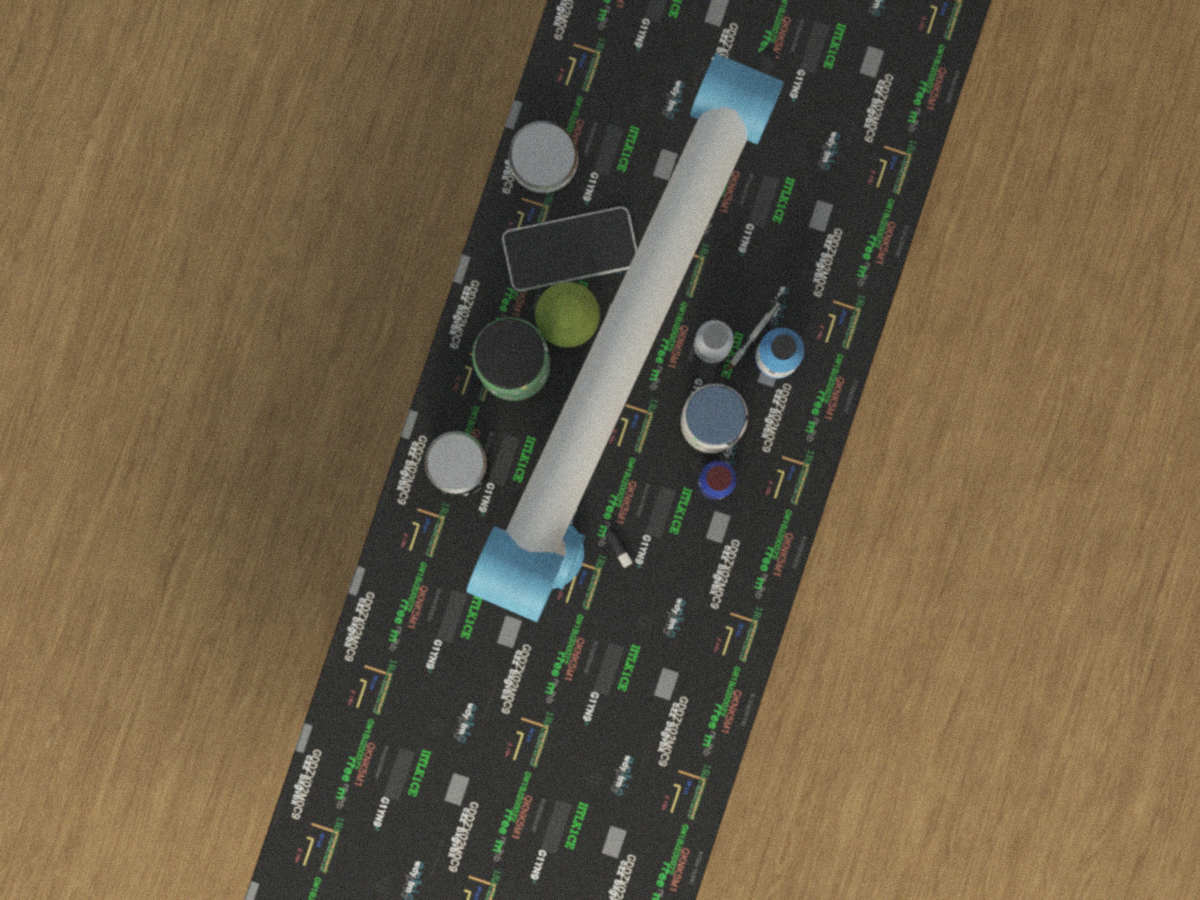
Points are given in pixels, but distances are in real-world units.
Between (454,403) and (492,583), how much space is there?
799mm

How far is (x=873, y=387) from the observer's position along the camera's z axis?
4364 mm

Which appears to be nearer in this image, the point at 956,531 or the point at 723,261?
the point at 723,261

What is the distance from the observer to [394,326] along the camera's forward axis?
14.343 feet

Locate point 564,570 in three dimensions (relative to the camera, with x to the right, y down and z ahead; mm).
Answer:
(-41, 140, 3224)

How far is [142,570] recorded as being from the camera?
4.352 metres

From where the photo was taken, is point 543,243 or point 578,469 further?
point 543,243

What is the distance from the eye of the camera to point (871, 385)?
436.4cm

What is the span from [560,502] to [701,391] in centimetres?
65.8

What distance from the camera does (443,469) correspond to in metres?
3.302

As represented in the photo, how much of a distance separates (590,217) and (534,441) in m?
0.285

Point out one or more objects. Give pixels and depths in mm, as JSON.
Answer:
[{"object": "plug", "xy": [618, 548], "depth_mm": 3393}, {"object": "bottle", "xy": [717, 480], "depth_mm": 3311}]

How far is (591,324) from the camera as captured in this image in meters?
3.362

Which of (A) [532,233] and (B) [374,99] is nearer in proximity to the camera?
(A) [532,233]

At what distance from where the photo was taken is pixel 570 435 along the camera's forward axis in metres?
2.677

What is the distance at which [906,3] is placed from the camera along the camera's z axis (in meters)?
3.442

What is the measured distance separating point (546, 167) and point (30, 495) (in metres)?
1.338

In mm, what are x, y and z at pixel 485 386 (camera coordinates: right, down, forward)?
(-140, -78, 3386)
